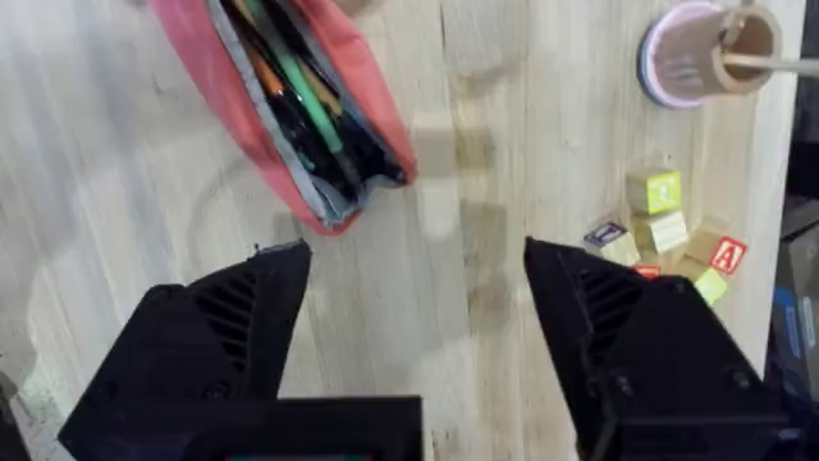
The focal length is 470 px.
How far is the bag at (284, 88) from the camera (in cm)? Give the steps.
Actual span ≈ 9.9 cm
Edge pixels: (228, 129), (360, 33)
Apparent span = √((360 − 228)² + (129 − 33)²) = 163 px
Depth = focal length × actual span ÷ apparent span = 470 × 9.9 ÷ 163 = 28.5 cm
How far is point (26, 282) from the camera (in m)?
0.351
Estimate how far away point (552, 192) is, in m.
0.404
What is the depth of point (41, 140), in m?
0.329
